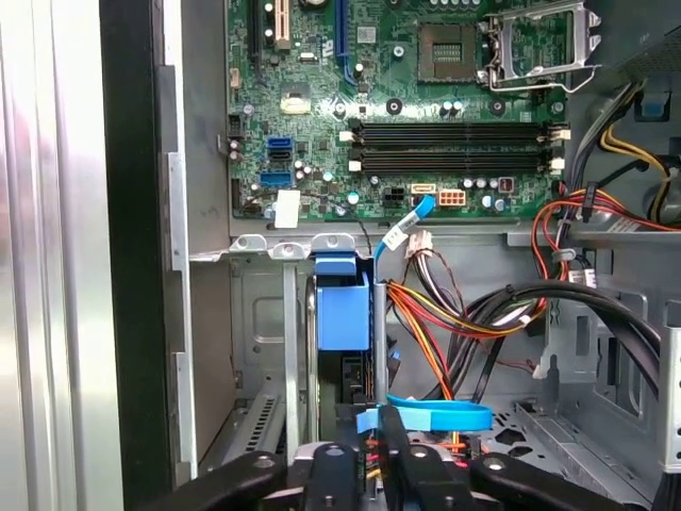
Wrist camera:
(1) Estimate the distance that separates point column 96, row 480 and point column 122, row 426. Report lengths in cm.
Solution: Approximately 24.9cm.
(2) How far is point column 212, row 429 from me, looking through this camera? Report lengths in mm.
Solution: About 250mm.
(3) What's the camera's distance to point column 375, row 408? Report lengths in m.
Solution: I'd estimate 0.182m.
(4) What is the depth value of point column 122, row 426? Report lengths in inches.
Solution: Its depth is about 6.2in.
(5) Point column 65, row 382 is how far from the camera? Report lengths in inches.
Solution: Roughly 13.2in.
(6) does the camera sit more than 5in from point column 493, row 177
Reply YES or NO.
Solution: YES.
